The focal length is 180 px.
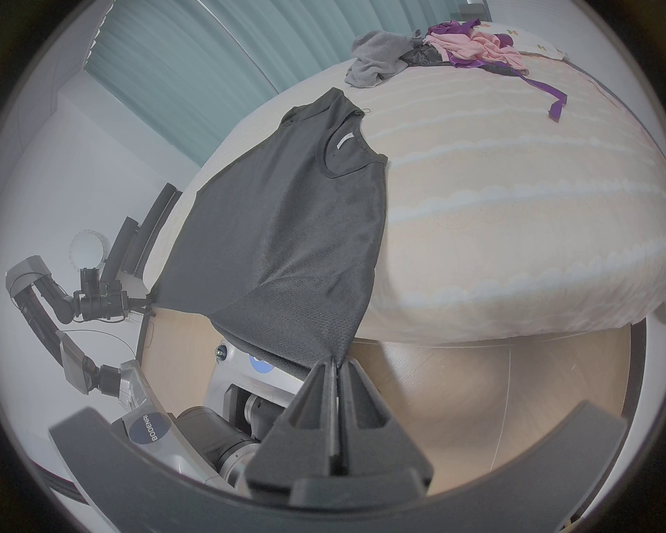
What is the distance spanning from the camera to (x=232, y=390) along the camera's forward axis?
377 mm

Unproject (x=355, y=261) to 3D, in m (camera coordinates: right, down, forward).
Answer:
(0.018, -0.003, 0.138)

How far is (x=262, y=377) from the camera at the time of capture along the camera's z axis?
1.075 feet

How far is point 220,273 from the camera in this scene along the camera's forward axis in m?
0.24

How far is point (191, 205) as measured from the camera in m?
0.55

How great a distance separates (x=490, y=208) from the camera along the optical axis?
0.11 m

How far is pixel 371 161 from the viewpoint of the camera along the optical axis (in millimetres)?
179

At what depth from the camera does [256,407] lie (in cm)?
36.4

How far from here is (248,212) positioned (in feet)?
0.87

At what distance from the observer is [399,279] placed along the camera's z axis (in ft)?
0.44

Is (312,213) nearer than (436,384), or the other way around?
(312,213)

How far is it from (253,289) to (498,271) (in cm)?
22.2

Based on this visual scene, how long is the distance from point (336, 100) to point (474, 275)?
0.40m

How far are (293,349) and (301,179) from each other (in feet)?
0.64

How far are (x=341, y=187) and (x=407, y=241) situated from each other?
0.312 ft

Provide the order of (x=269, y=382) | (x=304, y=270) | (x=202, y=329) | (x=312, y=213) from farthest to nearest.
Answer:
(x=202, y=329)
(x=269, y=382)
(x=312, y=213)
(x=304, y=270)

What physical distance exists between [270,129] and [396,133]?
45.3cm

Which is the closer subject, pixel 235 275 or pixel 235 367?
pixel 235 275

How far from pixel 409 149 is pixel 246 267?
9.47 inches

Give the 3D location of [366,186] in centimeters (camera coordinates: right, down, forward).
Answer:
(3.3, -7.8, 16.6)

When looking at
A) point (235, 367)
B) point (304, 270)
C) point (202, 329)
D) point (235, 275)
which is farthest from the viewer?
point (202, 329)

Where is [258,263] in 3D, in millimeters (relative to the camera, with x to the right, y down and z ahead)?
(-82, -3, 193)

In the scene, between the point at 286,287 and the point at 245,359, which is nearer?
the point at 286,287
